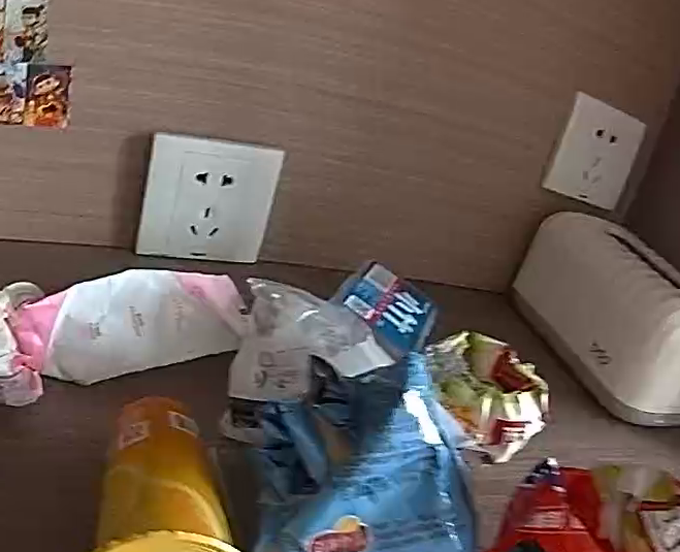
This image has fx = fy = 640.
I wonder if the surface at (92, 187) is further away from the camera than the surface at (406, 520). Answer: yes
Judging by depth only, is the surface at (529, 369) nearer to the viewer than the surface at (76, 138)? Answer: yes
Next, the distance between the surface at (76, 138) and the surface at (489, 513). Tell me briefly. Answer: The estimated distance from the surface at (489, 513) to the surface at (76, 138) is 12.7 inches.
